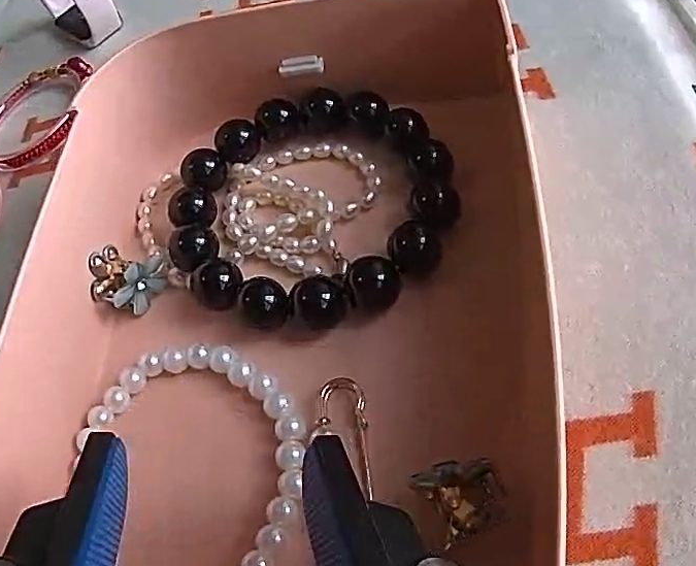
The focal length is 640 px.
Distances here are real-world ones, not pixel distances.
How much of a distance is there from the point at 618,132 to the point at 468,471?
0.474ft

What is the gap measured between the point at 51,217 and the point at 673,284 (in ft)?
0.665

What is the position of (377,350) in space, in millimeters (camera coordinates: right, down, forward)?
(9, 20, 192)

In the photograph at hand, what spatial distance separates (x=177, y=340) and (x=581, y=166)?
0.156 m

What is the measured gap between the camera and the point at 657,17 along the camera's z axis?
2.857ft

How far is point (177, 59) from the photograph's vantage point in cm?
22.1

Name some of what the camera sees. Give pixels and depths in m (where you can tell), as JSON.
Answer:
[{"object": "pink box", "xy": [526, 315]}, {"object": "black bead bracelet", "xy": [320, 212]}, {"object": "flower brooch", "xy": [129, 279], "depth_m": 0.207}, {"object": "pearl bracelet", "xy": [186, 386]}]

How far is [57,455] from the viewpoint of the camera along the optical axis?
0.174 meters

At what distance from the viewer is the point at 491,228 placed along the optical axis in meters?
0.204

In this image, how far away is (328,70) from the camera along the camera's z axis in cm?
22.9

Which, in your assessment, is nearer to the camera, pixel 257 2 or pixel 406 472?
pixel 406 472

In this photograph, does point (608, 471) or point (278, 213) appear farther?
point (278, 213)

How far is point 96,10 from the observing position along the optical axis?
30.7cm

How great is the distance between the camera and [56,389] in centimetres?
17.7

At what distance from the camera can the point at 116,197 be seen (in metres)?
0.219

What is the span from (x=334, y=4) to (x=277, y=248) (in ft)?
0.290

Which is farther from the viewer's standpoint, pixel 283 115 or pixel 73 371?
pixel 283 115

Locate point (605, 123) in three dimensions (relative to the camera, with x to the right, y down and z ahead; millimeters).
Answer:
(103, -61, 228)
